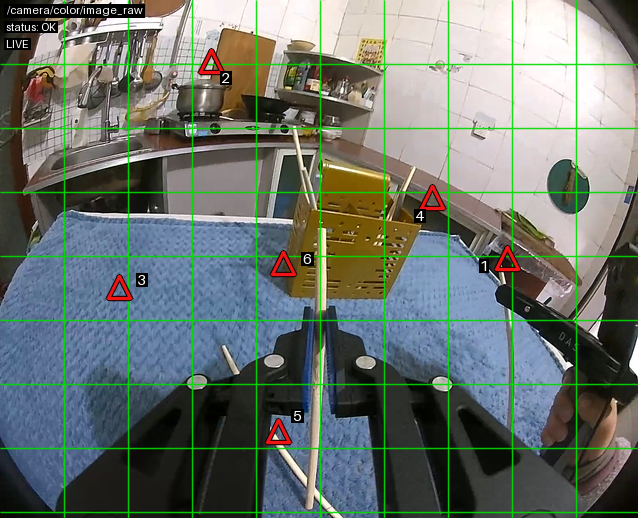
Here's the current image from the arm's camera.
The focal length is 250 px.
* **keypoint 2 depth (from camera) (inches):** 41.2
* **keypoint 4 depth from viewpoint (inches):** 41.5
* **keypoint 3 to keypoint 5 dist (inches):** 10.4
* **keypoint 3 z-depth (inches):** 9.6
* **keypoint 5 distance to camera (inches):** 7.0
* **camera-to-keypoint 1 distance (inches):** 38.1
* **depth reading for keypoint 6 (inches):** 15.1
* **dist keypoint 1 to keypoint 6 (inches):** 45.4
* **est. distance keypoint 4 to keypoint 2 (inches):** 59.0
